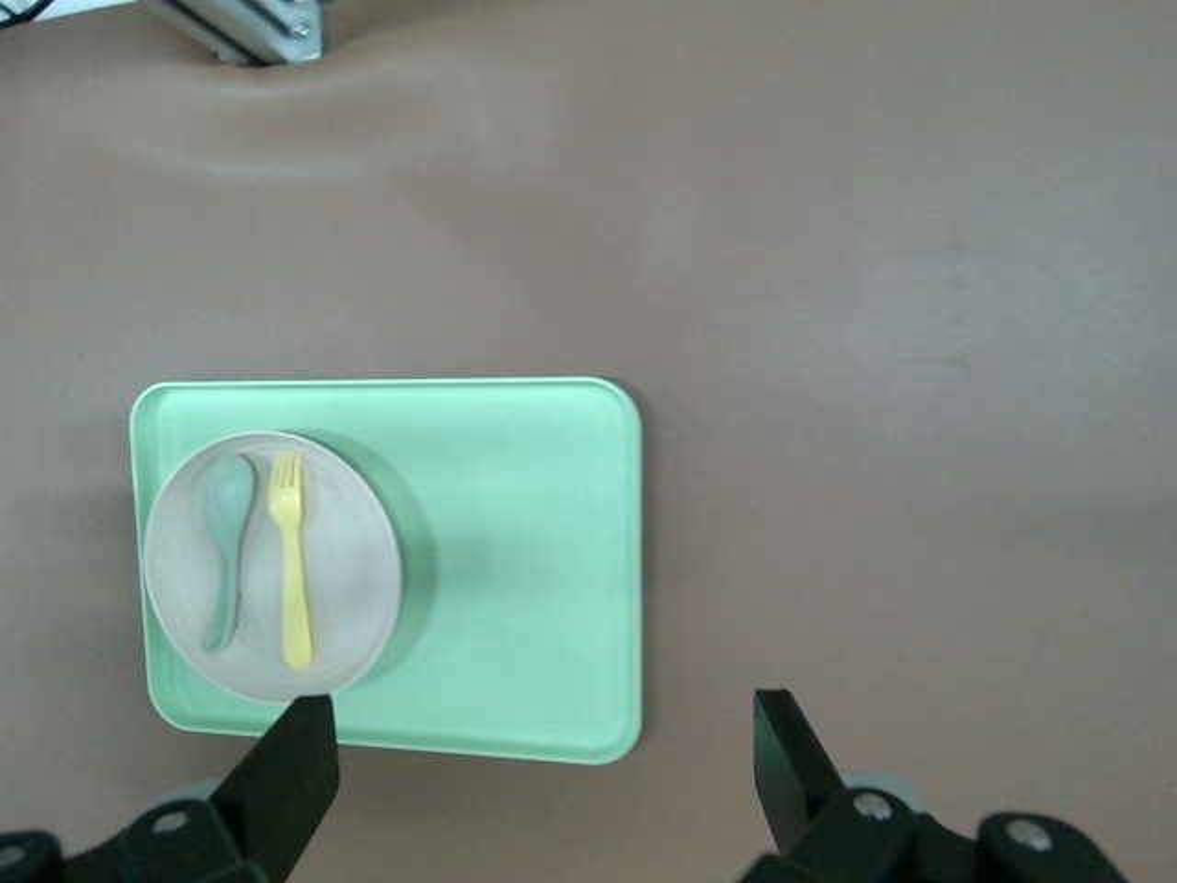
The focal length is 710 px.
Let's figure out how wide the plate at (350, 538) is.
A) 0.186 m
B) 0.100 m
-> A) 0.186 m
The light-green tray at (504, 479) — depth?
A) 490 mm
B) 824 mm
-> A) 490 mm
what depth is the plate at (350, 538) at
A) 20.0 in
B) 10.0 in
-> A) 20.0 in
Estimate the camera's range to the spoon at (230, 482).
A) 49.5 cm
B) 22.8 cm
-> A) 49.5 cm
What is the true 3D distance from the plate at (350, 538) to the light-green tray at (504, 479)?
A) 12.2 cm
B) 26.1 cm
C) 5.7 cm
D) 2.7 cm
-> A) 12.2 cm
